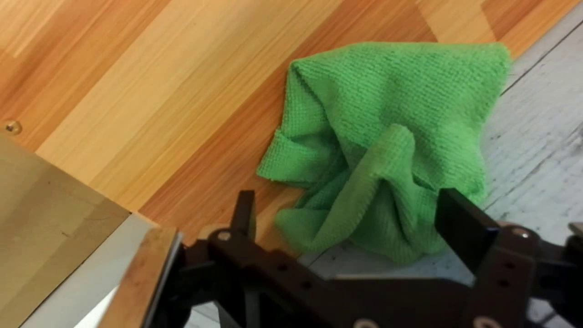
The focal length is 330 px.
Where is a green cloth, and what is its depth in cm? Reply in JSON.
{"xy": [423, 86], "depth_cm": 15.6}
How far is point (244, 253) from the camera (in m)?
0.100
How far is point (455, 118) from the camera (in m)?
0.159
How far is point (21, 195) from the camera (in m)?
0.262
